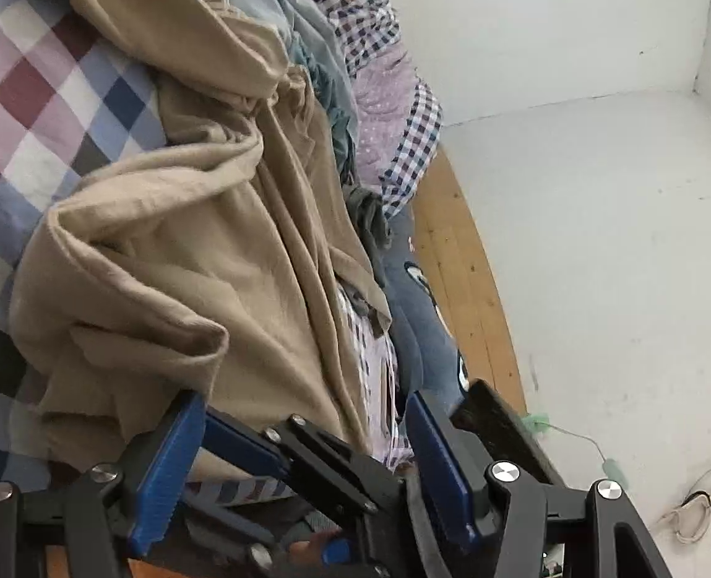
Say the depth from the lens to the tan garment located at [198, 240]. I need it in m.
roughly 0.206 m

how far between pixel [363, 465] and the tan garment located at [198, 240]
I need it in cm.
roughly 15.9 cm

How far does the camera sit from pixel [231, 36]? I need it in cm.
roughly 18.3 cm

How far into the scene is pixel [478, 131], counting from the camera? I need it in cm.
roughly 174.3 cm

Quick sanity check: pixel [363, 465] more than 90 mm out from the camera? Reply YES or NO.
YES

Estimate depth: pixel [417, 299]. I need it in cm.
roughly 108.8 cm

